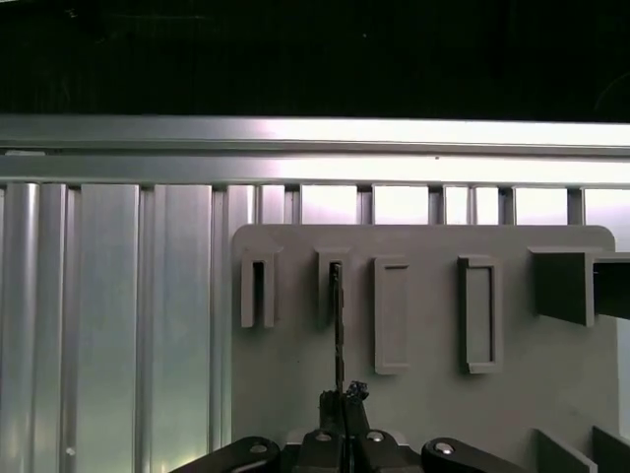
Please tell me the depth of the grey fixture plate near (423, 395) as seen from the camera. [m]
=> 0.206 metres
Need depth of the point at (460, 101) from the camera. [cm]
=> 102.2 centimetres
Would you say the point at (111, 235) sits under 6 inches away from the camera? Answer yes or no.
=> no
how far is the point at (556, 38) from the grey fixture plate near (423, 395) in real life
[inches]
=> 47.5 inches
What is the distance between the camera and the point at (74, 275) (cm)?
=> 20.8 centimetres
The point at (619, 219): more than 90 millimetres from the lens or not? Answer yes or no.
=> yes
